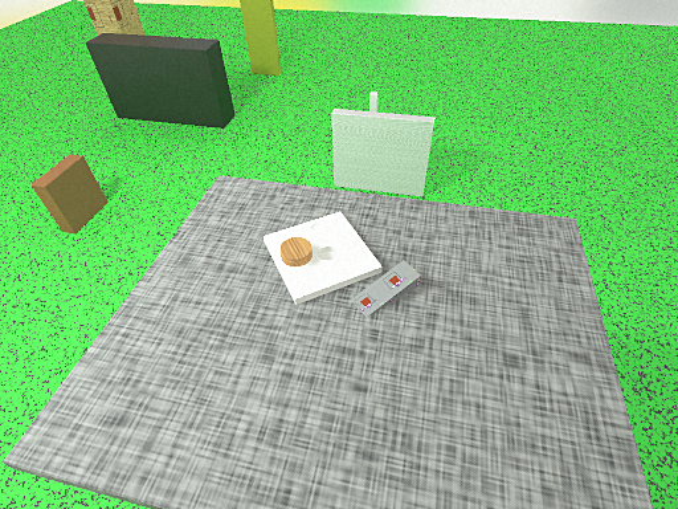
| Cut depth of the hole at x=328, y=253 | 11 millimetres |
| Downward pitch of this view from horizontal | 45° |
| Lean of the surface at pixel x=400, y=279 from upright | 76° |
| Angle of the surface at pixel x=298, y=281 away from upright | 90° |
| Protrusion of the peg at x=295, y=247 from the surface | 18 millimetres |
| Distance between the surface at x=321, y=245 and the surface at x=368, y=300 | 137 millimetres |
